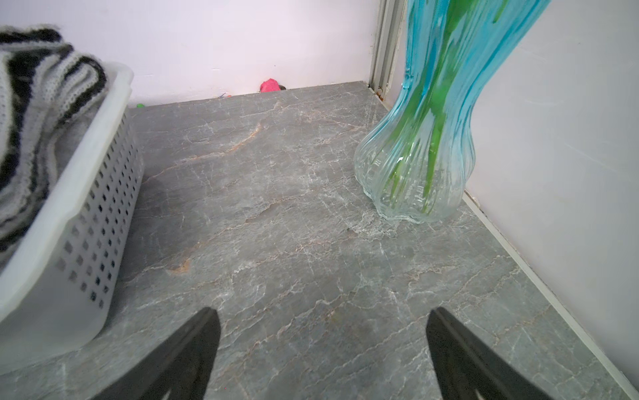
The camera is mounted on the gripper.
Prompt: Work out how far pixel (469, 222) is from the camera's viewpoint. Measure in cm.
Response: 24.4cm

Prompt: Which one's further back, pixel (136, 63) or pixel (175, 206)?
Response: pixel (136, 63)

Prompt: which is nearer, pixel (568, 227) or pixel (68, 95)
Response: pixel (68, 95)

Prompt: Find the depth of pixel (318, 184). Measure in cm.
Response: 27.6cm

Prompt: How far is pixel (68, 95) located from pixel (136, 63)? Measure in cm.
Response: 21.0cm

Prompt: Work out how far pixel (142, 18) is from the camera's viewpoint. Measure in cm.
Response: 30.7cm

Prompt: Could you work out the distance between pixel (175, 206) and pixel (142, 18)? Measure in cm.
Response: 25.8cm

